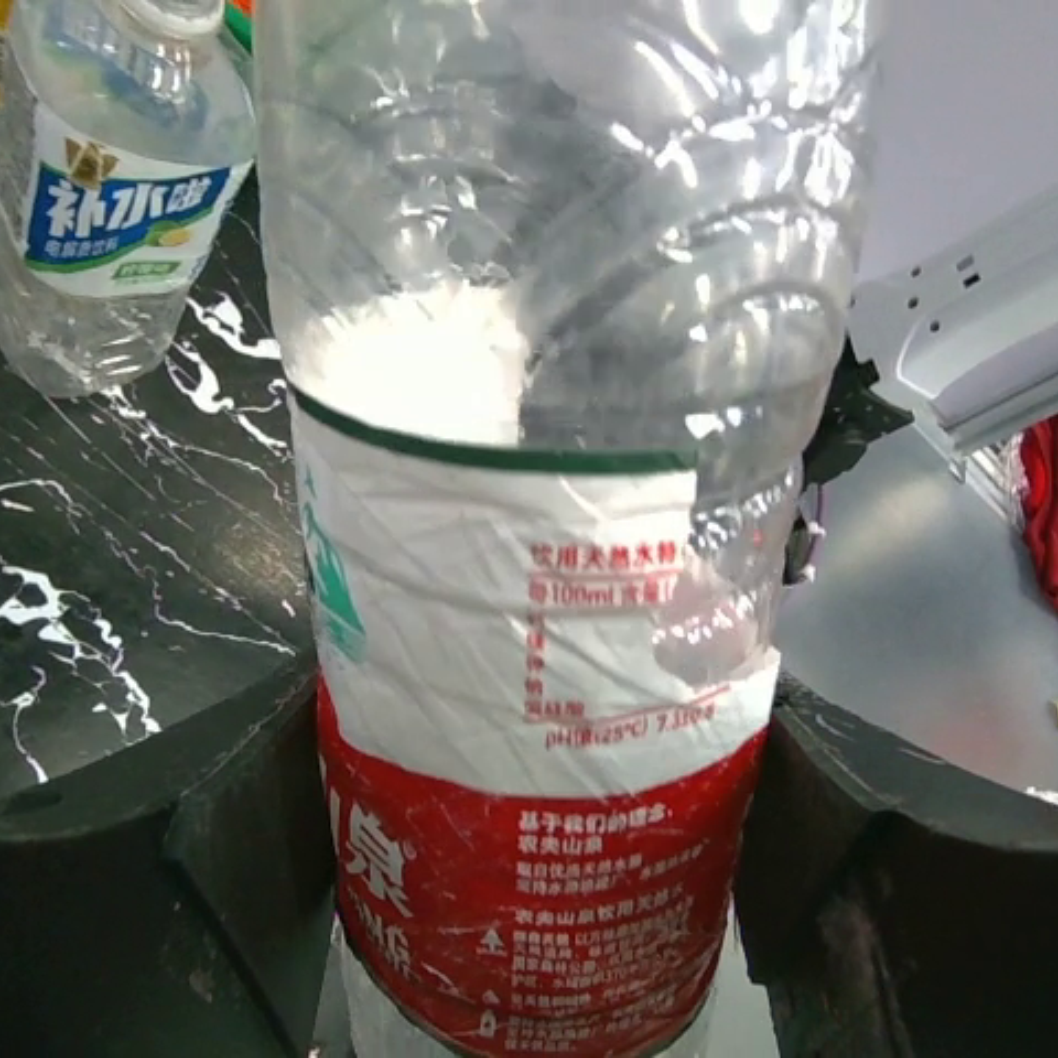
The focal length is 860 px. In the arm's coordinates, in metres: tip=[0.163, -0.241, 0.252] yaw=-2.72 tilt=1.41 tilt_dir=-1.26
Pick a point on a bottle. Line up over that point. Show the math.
Bottle: at (124, 131)
Where the gripper would land: (185, 845)
Offset right in the picture: about -0.091 m
Offset up in the picture: about 0.169 m
Picture right, in the arm's axes = (cos(yaw), sin(yaw)) = (cos(-2.72), sin(-2.72)) = (-0.912, -0.409)
Picture up, in the arm's axes = (-sin(yaw), cos(yaw)) = (0.409, -0.912)
Move = offset right * picture right + offset up * picture up = -0.091 * (-0.912, -0.409) + 0.169 * (0.409, -0.912) = (0.152, -0.117) m
Target = tip + move = (0.163, -0.241) + (0.152, -0.117) = (0.315, -0.358) m
Length of the move = sqrt(0.152^2 + (-0.117)^2) = 0.192 m
Already lined up (within 0.02 m)? 0.192 >= 0.02, so no
